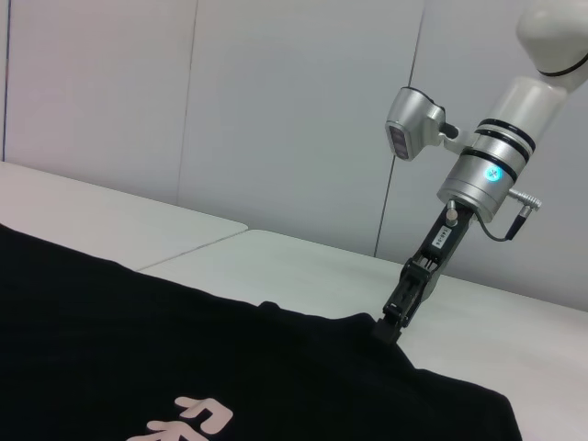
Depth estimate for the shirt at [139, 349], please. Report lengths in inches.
17.9 inches
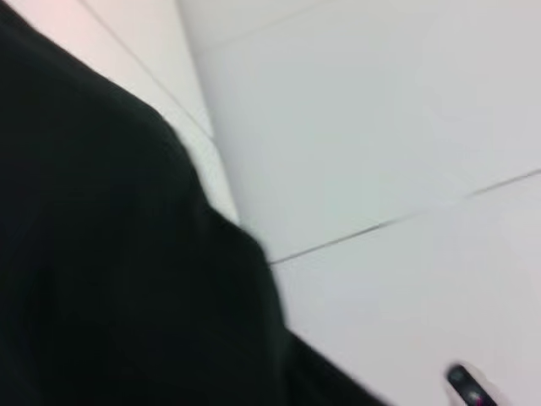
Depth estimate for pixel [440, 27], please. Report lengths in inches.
28.1 inches
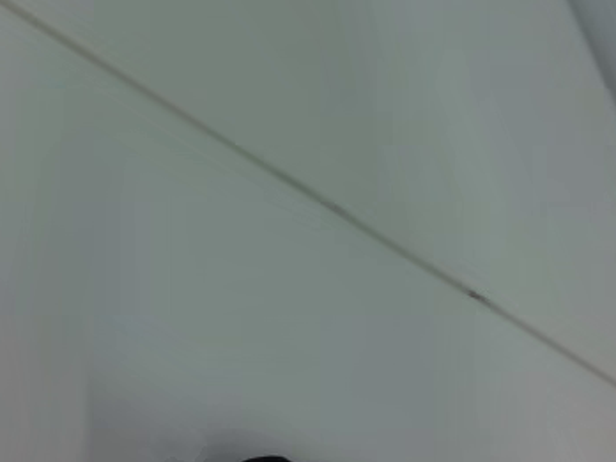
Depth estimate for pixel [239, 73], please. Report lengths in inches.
15.9 inches
